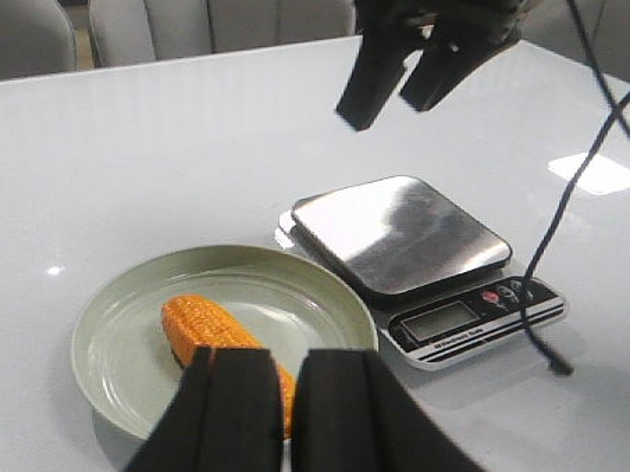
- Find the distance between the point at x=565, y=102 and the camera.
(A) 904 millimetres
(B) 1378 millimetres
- (A) 904 millimetres
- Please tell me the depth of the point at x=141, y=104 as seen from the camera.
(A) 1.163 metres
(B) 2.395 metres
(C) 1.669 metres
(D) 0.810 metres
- (D) 0.810 metres
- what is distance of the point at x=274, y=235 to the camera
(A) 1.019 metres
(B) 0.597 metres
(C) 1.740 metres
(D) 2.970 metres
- (B) 0.597 metres
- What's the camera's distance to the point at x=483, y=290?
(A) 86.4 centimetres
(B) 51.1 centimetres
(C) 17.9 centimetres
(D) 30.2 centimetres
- (B) 51.1 centimetres
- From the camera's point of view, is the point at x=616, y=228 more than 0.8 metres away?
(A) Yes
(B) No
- (B) No
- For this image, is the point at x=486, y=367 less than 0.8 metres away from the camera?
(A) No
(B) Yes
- (B) Yes
